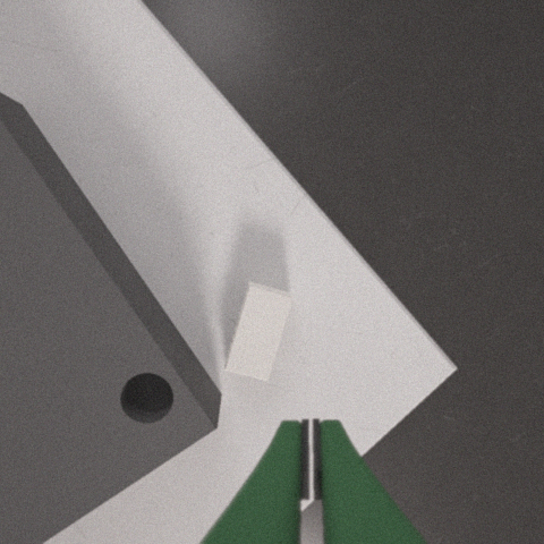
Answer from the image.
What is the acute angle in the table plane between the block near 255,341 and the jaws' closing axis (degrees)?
72
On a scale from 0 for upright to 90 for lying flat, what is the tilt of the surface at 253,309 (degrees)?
90
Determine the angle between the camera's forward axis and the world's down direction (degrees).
6
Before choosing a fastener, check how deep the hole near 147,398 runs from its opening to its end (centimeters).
1.4
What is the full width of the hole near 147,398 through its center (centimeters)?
2.1
